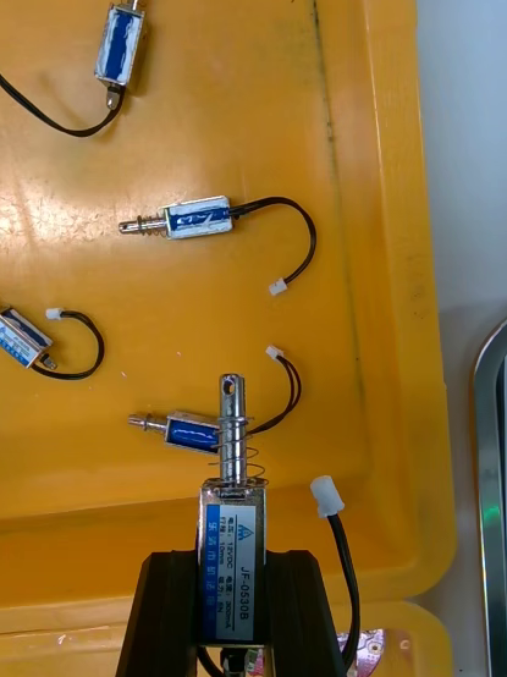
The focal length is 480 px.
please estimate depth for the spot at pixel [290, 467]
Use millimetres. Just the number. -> 262
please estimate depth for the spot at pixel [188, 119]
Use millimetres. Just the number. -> 220
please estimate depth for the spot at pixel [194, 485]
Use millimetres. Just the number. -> 266
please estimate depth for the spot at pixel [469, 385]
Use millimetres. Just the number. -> 229
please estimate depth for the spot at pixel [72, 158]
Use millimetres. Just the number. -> 225
